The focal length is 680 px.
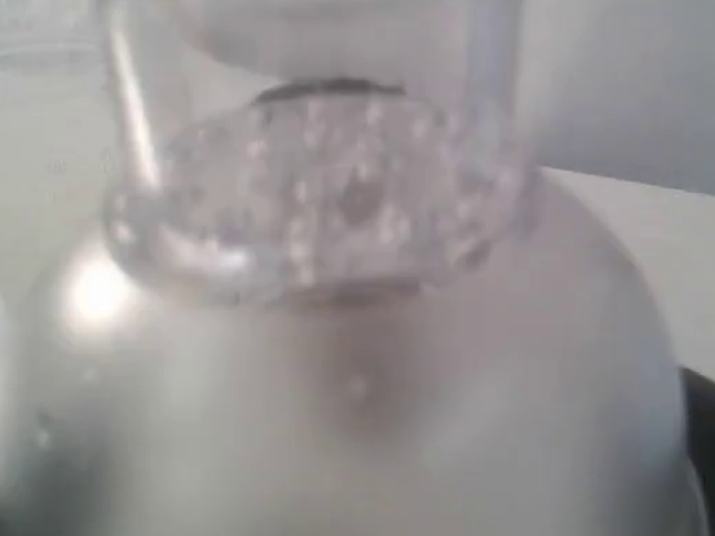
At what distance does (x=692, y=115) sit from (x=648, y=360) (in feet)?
0.851

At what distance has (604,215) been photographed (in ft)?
1.727

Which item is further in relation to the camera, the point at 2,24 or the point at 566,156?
the point at 2,24

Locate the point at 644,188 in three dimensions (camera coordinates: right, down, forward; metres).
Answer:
(0.241, -0.067, 0.576)

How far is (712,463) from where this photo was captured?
0.100m

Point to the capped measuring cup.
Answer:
(340, 374)

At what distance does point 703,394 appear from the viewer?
10.5 centimetres

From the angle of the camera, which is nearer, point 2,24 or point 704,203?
point 704,203

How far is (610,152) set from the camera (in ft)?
1.897

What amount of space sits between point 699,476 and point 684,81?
50.1cm

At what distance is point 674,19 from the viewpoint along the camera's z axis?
513 millimetres

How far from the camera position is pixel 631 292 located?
1.410ft

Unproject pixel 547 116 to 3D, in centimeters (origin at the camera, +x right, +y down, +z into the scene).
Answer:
(16.4, -13.1, 58.8)

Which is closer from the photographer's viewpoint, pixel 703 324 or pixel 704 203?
pixel 703 324

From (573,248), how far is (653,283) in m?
0.057

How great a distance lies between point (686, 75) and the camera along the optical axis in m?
0.527

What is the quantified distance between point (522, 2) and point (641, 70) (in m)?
0.109

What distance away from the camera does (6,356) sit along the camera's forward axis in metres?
0.364
